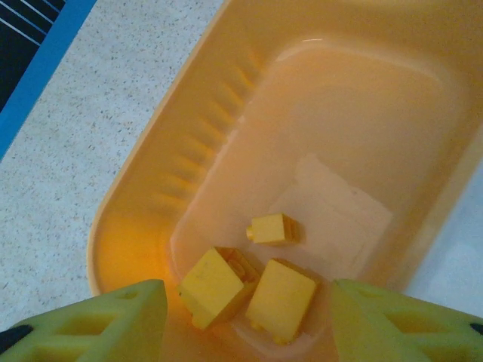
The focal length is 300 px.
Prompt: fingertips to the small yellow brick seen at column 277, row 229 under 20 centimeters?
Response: yes

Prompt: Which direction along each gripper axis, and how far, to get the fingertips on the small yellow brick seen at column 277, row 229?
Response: right by 1.8 centimeters, down by 2.5 centimeters and forward by 7.1 centimeters

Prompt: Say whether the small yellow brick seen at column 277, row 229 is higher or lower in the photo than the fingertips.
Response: higher

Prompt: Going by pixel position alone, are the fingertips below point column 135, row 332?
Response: no

